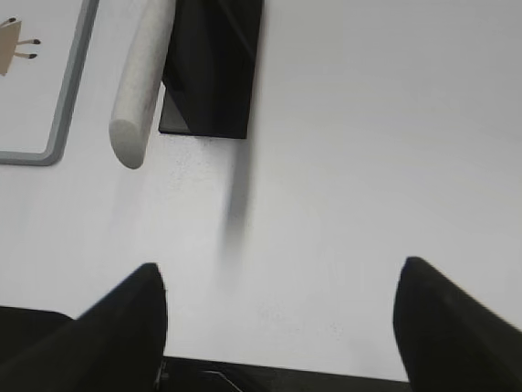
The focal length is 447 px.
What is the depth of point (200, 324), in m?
0.354
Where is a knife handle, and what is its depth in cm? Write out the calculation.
Position in the image: (141, 79)
Edges: (122, 77), (159, 86)
Apparent size = √((159 - 122)² + (86 - 77)²) = 38 px
Physical size ≈ 2.0 cm
Distance = focal length · physical size / apparent size = 447 · 2.0 / 38 = 23.5 cm
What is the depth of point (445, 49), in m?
0.413
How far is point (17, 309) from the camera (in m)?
0.363
